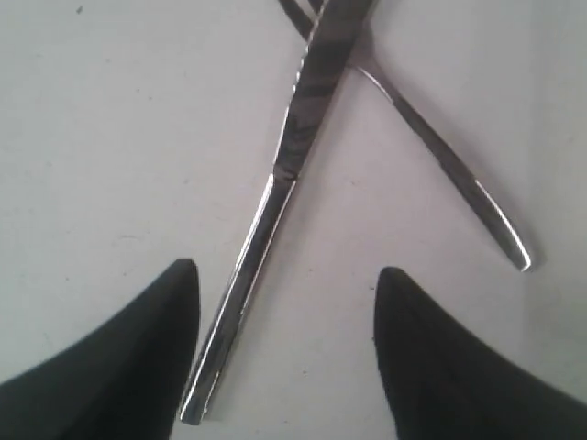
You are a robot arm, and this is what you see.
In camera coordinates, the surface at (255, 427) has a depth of 182 millimetres.
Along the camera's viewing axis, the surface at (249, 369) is 181 millimetres out.
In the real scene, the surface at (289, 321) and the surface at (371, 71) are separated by 104 millimetres, point to point.
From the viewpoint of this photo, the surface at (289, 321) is 180 millimetres away.
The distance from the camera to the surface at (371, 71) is 177 millimetres.
